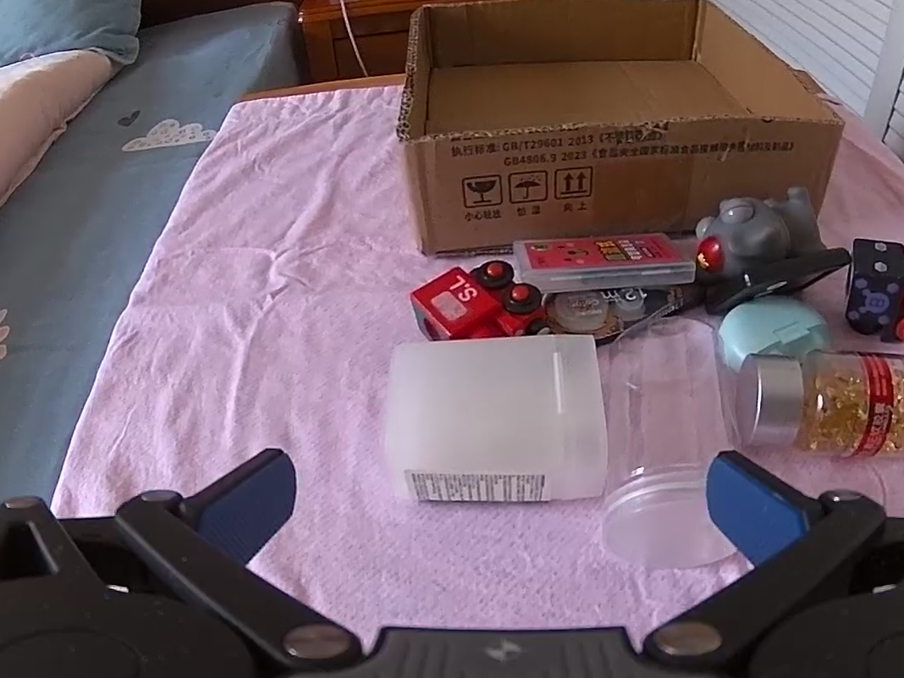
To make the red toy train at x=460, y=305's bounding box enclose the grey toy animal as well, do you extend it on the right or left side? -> right
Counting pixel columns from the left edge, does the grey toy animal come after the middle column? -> yes
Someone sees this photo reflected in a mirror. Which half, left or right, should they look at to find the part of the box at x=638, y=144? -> left
